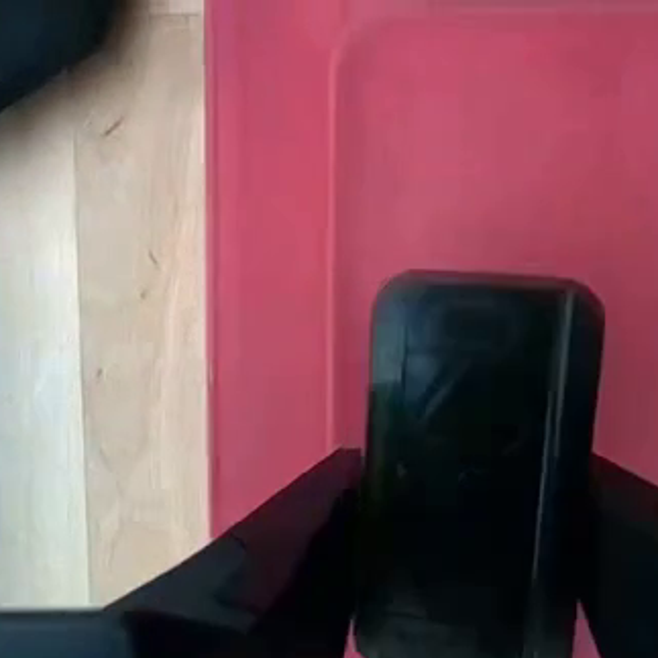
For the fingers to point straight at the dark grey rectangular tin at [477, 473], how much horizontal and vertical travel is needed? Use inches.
Right 0.0 inches and up 0.5 inches.
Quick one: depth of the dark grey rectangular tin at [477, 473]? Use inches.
3.4 inches.
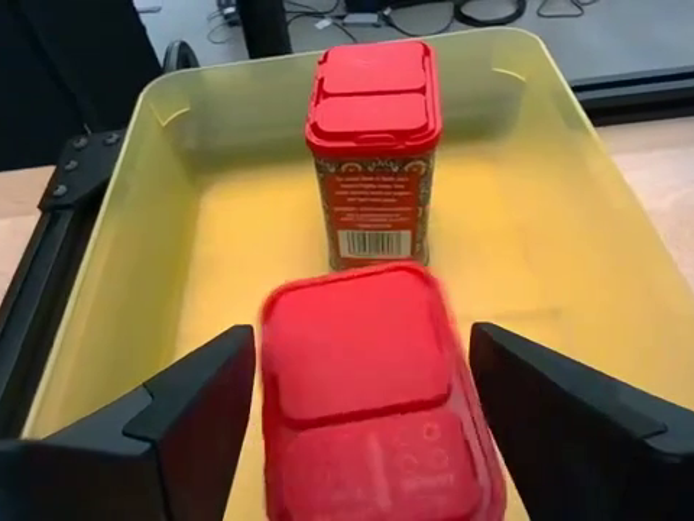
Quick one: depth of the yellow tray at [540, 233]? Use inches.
8.8 inches.
